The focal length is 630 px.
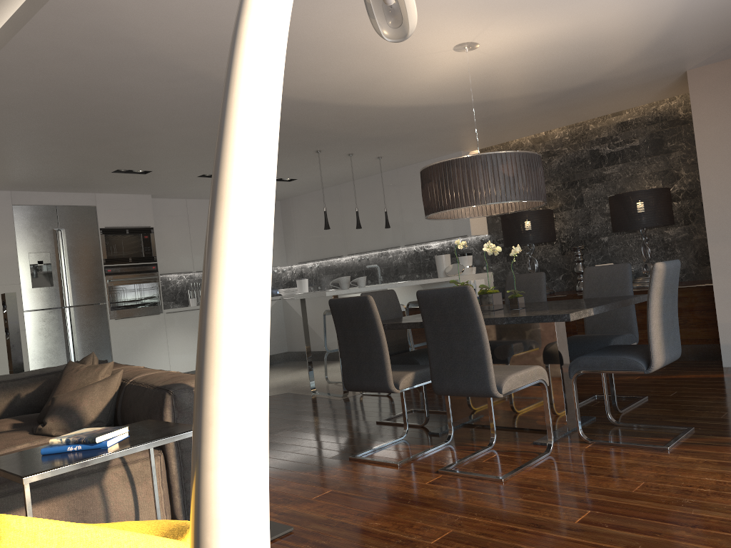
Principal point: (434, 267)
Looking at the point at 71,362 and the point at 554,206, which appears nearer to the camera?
the point at 71,362

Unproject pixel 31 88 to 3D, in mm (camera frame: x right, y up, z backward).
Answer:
(-2546, 1136, -3971)

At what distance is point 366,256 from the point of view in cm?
925

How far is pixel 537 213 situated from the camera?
681cm

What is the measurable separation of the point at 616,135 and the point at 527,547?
5286 millimetres

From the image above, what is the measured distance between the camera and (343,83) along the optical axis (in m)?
4.58

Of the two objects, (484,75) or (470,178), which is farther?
(484,75)

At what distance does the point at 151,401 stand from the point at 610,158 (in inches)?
209

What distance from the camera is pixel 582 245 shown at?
704 centimetres

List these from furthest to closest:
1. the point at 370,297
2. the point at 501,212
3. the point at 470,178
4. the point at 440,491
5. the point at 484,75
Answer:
1. the point at 484,75
2. the point at 501,212
3. the point at 470,178
4. the point at 370,297
5. the point at 440,491

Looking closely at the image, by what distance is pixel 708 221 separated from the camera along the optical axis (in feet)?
17.2

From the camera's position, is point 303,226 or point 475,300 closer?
point 475,300

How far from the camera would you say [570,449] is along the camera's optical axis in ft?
11.3

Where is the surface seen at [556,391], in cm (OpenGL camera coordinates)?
(73, -74, -378)

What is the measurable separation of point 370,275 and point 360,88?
4.73 metres

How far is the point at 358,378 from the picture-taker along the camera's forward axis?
3.65 meters

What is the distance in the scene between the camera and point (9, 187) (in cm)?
674

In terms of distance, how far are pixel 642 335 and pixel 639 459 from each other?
9.72ft

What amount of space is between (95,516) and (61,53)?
98.1 inches

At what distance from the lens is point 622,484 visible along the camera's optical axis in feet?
9.26

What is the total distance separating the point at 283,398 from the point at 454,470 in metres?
3.37

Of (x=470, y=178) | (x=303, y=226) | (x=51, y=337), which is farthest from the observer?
(x=303, y=226)

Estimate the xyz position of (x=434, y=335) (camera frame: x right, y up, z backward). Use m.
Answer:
(0.00, -0.35, -3.24)
